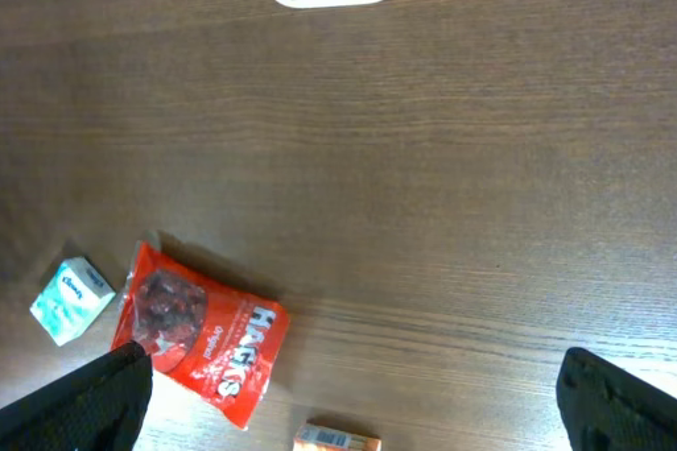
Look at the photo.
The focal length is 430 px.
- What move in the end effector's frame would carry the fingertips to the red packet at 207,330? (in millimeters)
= left by 125, then down by 173, then forward by 218
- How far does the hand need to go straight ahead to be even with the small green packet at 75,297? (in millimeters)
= 263
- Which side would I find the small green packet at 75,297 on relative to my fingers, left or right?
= left
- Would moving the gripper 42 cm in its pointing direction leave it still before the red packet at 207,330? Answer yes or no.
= no
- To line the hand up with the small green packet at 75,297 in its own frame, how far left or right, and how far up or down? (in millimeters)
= left by 267, then down by 172
